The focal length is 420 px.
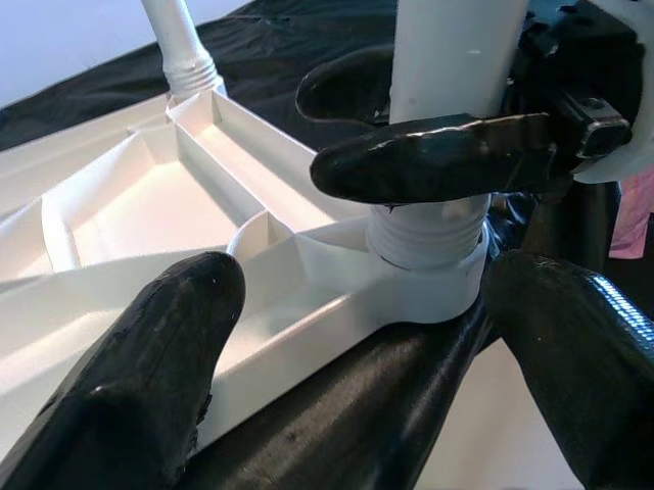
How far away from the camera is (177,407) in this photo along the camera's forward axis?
7.0 cm

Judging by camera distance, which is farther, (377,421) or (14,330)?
(14,330)

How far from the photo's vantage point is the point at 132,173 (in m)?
0.328

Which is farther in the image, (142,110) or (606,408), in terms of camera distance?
(142,110)

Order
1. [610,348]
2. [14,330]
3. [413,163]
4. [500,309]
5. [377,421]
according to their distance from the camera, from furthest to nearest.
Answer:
[14,330] → [377,421] → [413,163] → [500,309] → [610,348]

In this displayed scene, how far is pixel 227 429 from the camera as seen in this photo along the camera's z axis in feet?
0.525

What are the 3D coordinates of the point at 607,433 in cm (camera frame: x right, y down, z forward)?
(4.3, 2.9, 6.3)

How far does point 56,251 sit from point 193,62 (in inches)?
8.64

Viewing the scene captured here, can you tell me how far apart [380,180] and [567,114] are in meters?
0.057

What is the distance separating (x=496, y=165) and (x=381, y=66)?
63 mm

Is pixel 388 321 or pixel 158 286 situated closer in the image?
pixel 158 286

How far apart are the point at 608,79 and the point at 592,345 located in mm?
97

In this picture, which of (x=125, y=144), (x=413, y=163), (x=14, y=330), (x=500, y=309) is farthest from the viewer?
(x=125, y=144)

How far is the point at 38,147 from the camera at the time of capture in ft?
1.120

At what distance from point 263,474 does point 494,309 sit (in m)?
0.109

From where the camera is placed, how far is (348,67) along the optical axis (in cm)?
15.9

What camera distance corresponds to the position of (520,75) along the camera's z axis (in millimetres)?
129

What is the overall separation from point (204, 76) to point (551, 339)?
0.390m

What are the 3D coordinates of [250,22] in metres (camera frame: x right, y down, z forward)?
(-0.140, -0.383, 0.703)

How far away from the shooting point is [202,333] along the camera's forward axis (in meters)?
0.080

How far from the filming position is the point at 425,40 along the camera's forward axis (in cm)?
11.6

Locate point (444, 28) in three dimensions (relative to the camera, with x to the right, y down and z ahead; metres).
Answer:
(0.031, -0.060, 0.112)

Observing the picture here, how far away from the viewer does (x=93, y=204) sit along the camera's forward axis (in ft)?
0.981
